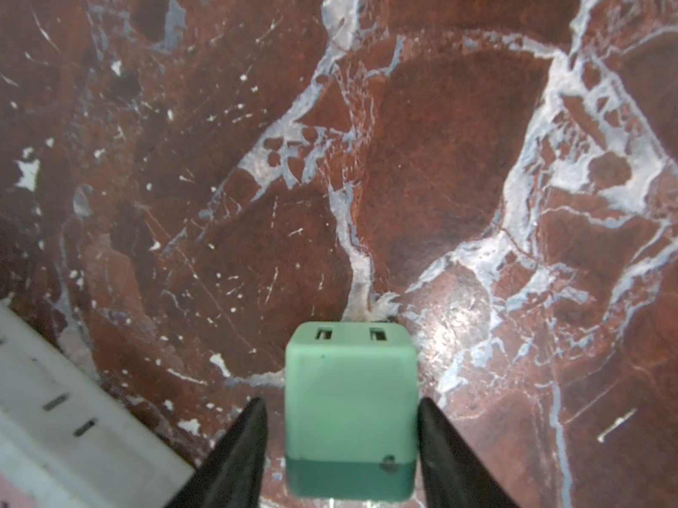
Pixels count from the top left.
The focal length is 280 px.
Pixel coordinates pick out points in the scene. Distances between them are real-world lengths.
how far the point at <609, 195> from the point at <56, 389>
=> 0.206 m
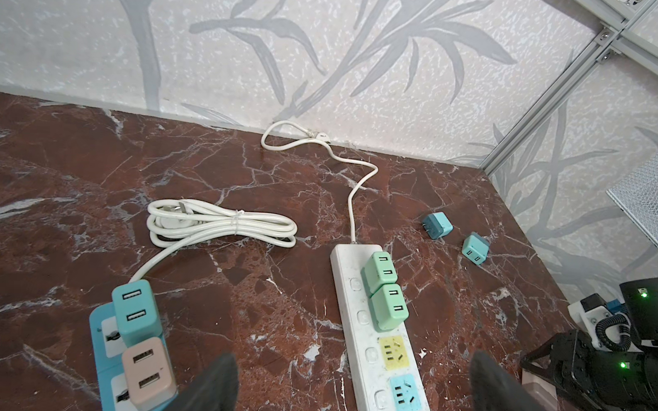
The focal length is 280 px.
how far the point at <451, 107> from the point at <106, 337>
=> 0.683 m
